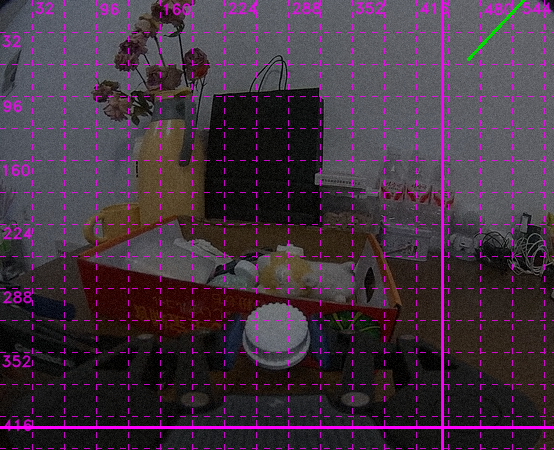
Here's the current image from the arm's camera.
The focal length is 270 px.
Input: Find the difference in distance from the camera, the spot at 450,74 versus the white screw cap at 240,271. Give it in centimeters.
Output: around 23.0 cm
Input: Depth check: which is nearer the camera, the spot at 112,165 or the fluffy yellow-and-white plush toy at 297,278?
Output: the fluffy yellow-and-white plush toy at 297,278
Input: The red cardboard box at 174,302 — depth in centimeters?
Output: around 22.0 cm
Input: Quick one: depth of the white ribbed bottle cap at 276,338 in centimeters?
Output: around 12.7 cm
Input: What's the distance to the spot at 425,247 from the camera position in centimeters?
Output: around 49.2 cm
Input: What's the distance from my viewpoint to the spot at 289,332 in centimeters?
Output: around 13.1 cm
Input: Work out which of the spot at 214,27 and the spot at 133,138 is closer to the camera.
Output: the spot at 214,27
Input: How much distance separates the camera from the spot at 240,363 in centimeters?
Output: around 21.2 cm
